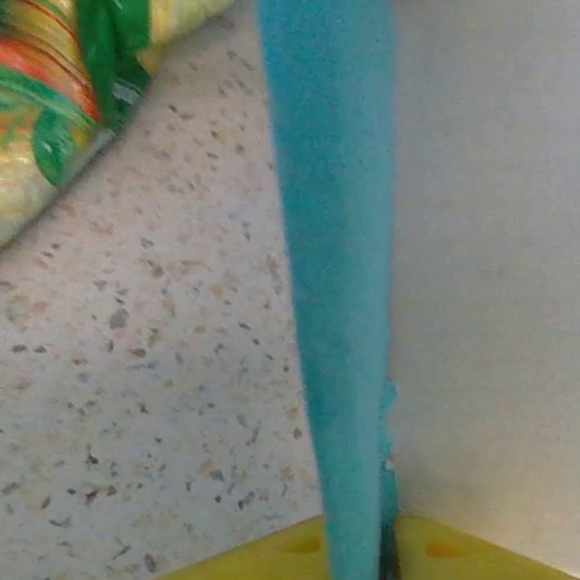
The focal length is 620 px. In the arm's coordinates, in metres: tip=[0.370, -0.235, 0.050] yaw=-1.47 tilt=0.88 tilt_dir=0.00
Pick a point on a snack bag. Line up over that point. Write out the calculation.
Snack bag: pixel (0, 101)
Spot straight below the gripper: (356, 559)
Offset right in the image ~ -0.080 m
Offset up in the image ~ 0.091 m
Image right, in the arm's axes = (cos(yaw), sin(yaw)) = (cos(-1.47), sin(-1.47)) = (0.101, -0.995)
Image up, in the arm's axes = (-sin(yaw), cos(yaw)) = (0.995, 0.101)
Move = offset right * image right + offset up * image up = -0.080 * (0.101, -0.995) + 0.091 * (0.995, 0.101) = (0.082, 0.089) m
Goal = tip + move = (0.370, -0.235) + (0.082, 0.089) = (0.452, -0.146) m
Length of the move = sqrt(0.082**2 + 0.089**2) = 0.121 m
Already lined up (within 0.02 m)? 0.121 >= 0.02, so no
